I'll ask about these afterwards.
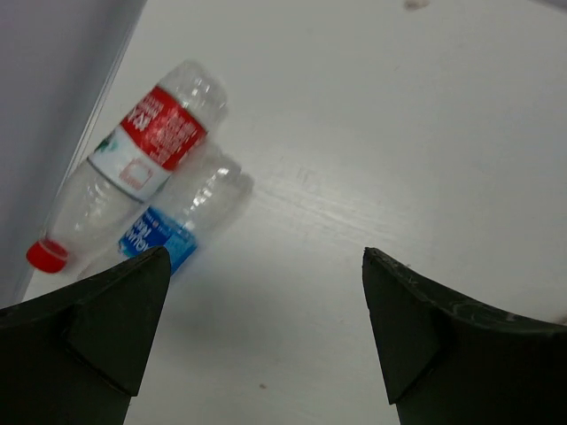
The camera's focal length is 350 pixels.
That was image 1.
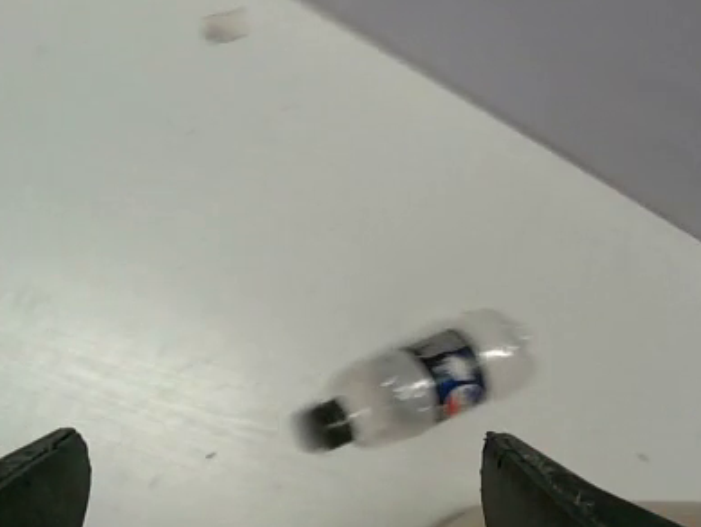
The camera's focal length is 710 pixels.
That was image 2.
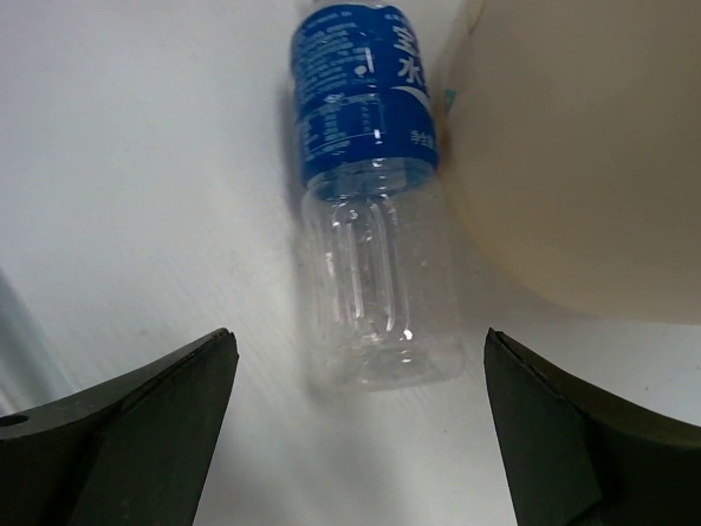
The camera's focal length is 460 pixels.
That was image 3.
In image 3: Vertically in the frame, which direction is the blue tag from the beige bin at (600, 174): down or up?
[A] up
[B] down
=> A
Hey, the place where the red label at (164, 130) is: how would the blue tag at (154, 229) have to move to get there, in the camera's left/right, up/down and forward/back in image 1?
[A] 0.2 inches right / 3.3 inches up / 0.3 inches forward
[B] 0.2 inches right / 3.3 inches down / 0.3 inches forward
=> A
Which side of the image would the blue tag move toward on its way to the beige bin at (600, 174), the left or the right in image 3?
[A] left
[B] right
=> B
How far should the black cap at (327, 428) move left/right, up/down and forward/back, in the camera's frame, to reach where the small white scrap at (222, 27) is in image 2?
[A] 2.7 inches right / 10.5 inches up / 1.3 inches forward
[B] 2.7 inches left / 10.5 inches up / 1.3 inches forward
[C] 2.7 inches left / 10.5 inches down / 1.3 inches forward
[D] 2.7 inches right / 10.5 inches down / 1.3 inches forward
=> B
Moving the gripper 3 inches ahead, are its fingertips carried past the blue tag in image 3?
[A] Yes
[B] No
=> B
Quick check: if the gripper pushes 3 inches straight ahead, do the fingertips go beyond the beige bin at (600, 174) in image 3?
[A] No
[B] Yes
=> B
